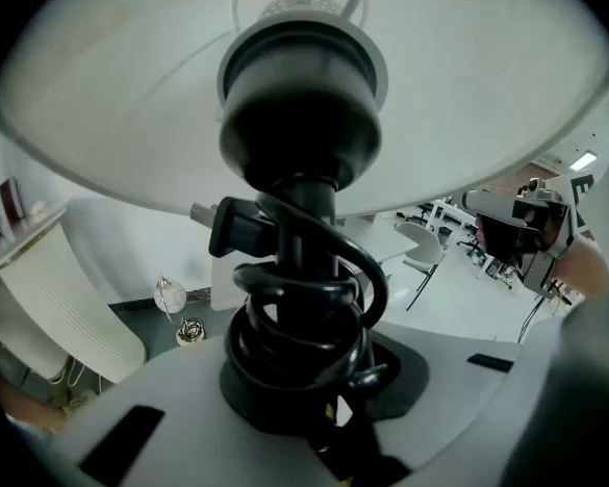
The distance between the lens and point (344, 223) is 91.5 cm.
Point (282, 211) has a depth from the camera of 6.8 cm.
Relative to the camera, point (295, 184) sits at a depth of 7.3 cm.
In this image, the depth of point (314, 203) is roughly 7.3 cm.
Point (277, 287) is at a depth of 6.7 cm.
